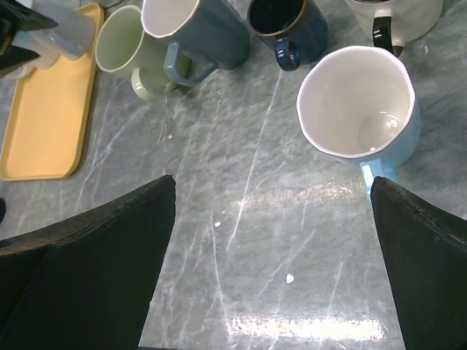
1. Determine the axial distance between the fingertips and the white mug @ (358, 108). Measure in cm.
15 centimeters.
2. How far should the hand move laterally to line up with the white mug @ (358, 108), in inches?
Right by 3 inches.
